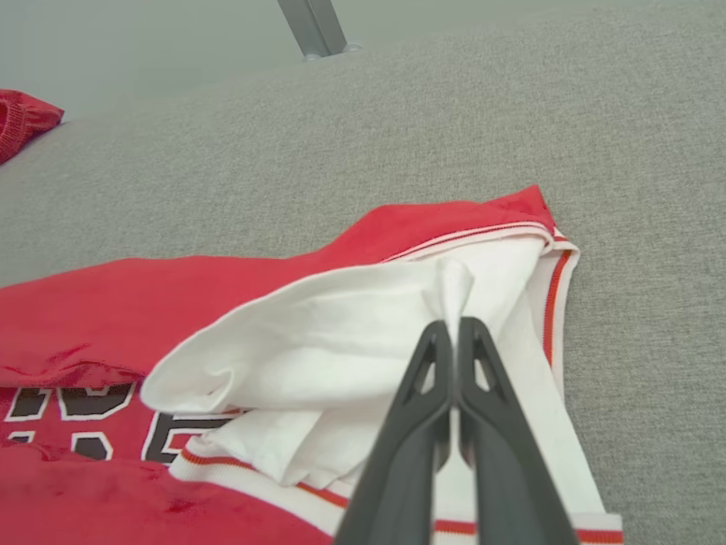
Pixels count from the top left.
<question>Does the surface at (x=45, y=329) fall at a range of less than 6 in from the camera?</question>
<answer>No</answer>
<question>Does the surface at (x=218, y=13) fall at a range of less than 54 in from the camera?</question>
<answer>Yes</answer>
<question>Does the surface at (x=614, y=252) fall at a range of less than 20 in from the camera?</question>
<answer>Yes</answer>
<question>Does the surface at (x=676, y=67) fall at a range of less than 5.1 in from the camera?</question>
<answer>No</answer>
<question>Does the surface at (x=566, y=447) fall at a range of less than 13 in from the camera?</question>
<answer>Yes</answer>
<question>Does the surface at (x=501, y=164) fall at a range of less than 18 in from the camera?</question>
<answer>Yes</answer>
